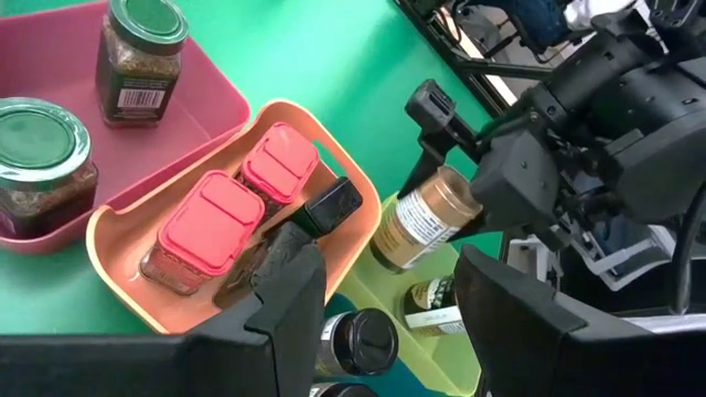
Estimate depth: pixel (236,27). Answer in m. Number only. 0.416
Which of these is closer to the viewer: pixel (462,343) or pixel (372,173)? pixel (462,343)
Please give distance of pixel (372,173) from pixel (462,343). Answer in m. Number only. 0.228
